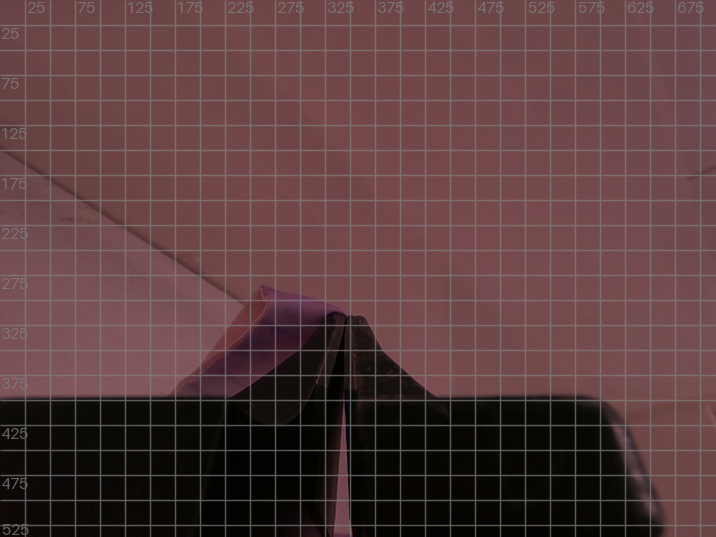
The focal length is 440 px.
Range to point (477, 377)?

Approximately 77 centimetres.

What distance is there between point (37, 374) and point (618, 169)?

Approximately 60 centimetres.

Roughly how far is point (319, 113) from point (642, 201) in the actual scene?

Approximately 35 centimetres.

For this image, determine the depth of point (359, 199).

Approximately 49 centimetres.

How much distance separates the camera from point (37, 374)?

Approximately 41 centimetres.

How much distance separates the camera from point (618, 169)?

Approximately 44 centimetres.

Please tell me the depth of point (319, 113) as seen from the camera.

Approximately 42 centimetres.

